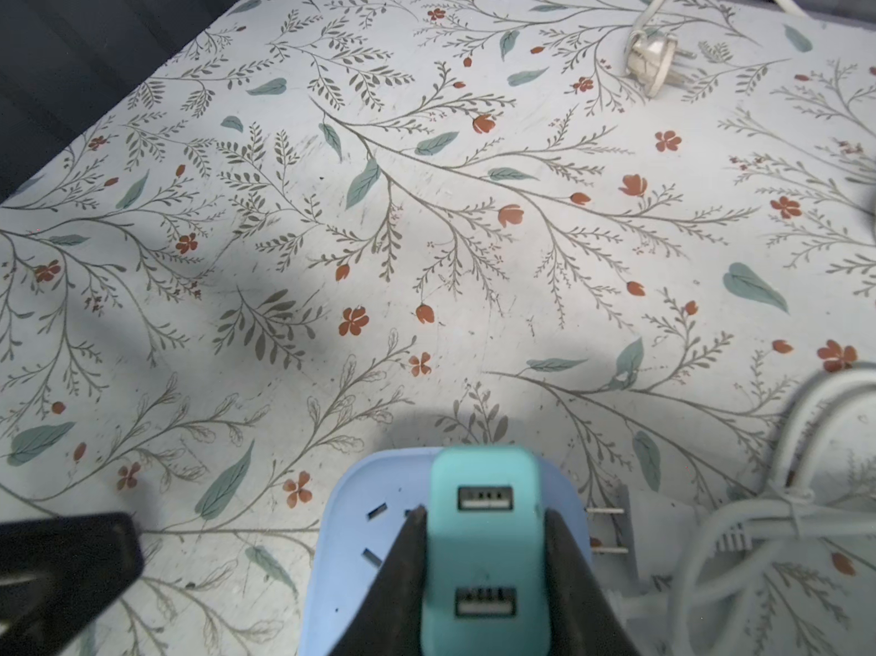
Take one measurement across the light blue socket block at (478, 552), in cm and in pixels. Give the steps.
Real size ≈ 2.4 cm
Endpoints: (428, 552), (543, 552)
Size in pixels = 543 - 428 = 115 px
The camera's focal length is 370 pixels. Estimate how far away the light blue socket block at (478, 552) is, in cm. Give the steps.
Distance = focal length · real size / size in pixels = 370 · 2.4 / 115 = 7.7 cm
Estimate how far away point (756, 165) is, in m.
0.218
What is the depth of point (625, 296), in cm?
19.3
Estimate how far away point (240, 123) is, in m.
0.274
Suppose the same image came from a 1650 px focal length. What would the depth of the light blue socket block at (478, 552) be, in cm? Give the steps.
Distance = focal length · real size / size in pixels = 1650 · 2.4 / 115 = 34.4 cm
